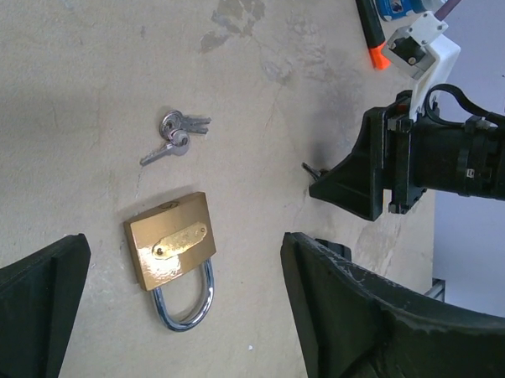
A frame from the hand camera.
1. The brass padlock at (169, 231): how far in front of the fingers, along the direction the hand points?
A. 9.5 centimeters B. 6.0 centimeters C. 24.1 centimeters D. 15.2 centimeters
B
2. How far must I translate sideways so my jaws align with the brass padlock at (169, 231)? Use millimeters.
Left 17 millimeters
